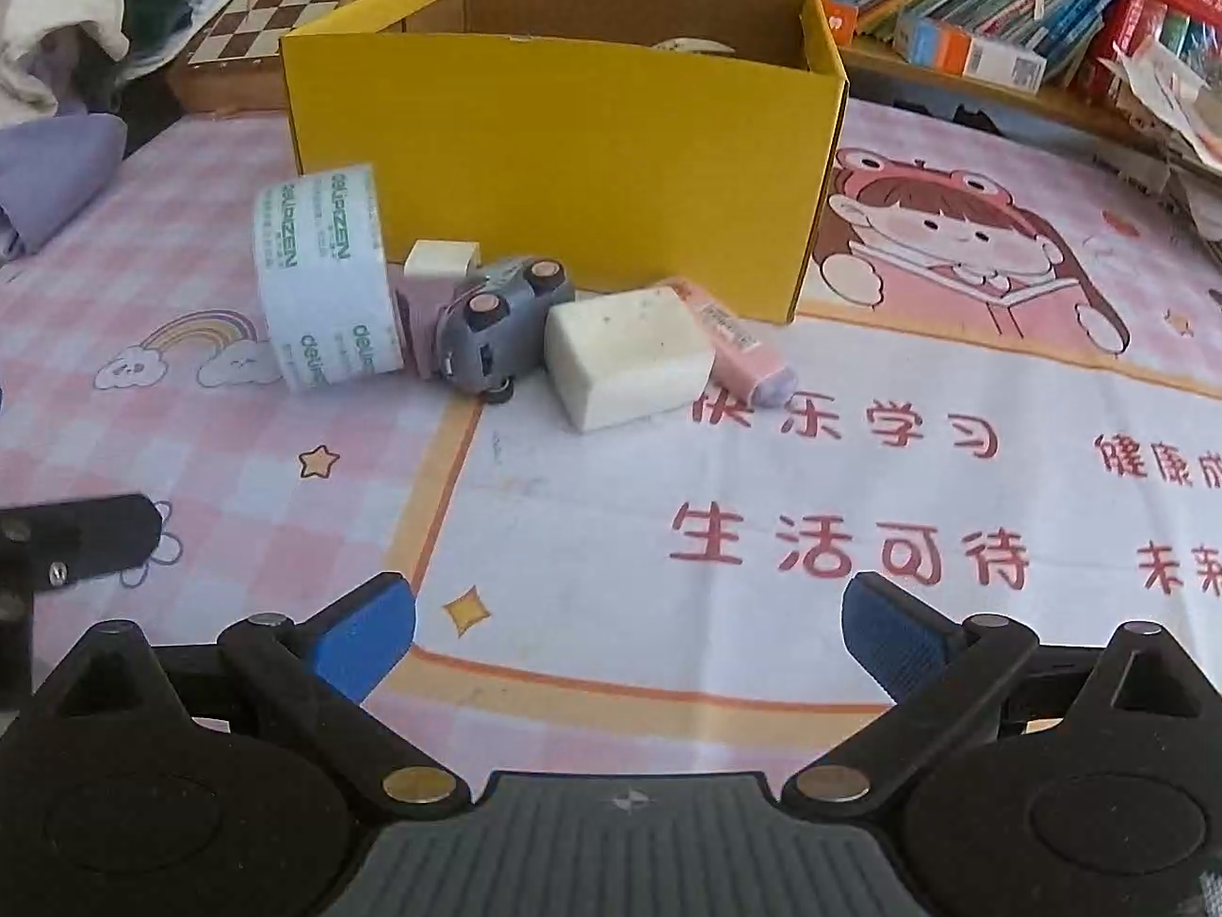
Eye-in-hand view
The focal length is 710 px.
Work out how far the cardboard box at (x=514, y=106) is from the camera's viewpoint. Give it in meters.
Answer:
Around 0.256 m
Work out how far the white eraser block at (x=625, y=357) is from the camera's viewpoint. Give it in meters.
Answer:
Around 0.247 m
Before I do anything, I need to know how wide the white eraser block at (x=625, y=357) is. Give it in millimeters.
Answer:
Around 59 mm
